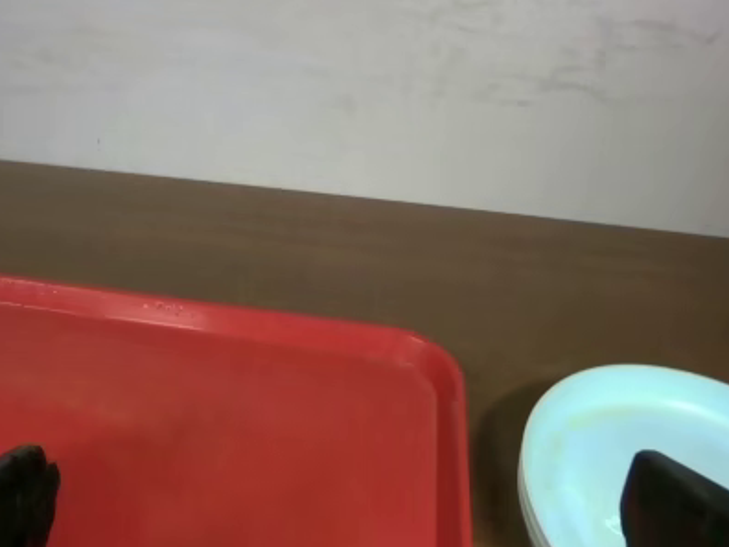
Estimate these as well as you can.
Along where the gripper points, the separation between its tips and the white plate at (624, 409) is 198 mm.
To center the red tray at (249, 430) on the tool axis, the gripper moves 49 mm left and 152 mm down.
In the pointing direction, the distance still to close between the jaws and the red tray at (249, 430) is 190 mm.
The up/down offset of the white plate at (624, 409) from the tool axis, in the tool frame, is 144 mm down.
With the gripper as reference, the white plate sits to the right.
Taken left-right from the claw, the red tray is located 49 mm left.
